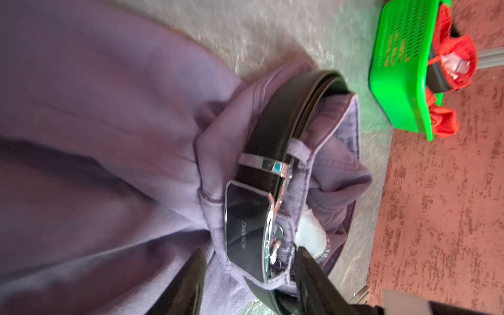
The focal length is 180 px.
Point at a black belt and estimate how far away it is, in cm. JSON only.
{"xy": [254, 194], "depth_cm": 11.8}
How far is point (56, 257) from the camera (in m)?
0.079
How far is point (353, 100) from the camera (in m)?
0.196
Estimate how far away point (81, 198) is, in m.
0.085
